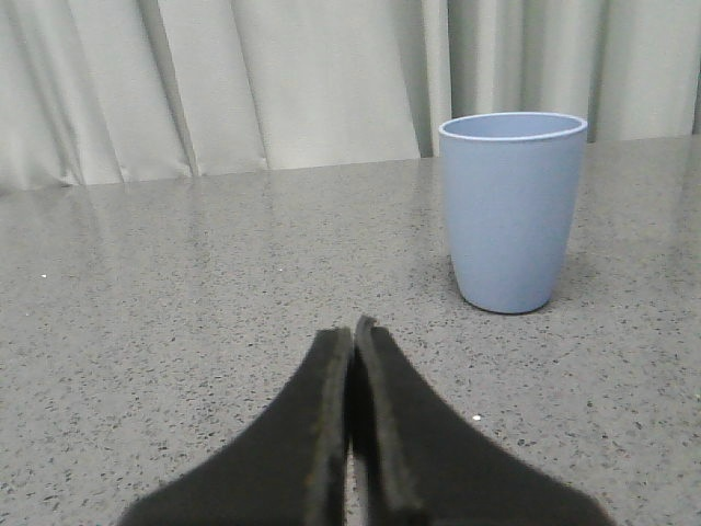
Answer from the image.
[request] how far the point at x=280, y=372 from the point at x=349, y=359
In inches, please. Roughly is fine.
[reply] 7 inches.
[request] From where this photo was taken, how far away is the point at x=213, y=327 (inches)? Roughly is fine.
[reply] 13 inches.
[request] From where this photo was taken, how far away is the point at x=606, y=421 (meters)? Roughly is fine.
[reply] 0.23 meters.
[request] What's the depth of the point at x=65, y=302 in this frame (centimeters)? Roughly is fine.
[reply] 37 centimeters.
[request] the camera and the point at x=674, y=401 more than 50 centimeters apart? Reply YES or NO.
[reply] NO.
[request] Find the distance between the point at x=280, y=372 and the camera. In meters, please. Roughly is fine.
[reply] 0.27 meters.
